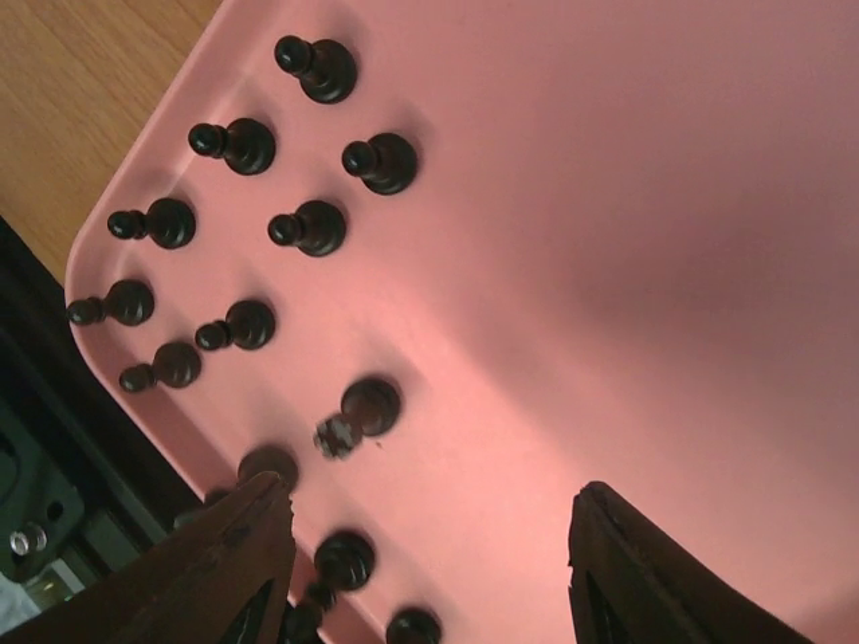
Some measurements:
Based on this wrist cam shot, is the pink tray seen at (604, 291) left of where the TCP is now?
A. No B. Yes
A
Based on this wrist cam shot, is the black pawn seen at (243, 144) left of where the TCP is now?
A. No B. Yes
B
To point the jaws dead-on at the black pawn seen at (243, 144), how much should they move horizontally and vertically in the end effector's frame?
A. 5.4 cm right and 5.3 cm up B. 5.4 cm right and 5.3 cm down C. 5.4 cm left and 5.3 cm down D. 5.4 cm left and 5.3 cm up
D
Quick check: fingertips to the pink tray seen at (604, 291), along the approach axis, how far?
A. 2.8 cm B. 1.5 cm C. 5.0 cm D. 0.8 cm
C
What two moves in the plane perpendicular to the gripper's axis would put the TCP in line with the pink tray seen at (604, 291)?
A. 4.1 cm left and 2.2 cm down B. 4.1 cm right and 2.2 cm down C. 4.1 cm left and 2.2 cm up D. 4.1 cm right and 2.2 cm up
D
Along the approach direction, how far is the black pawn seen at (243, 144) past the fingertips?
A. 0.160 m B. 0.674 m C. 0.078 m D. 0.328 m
C
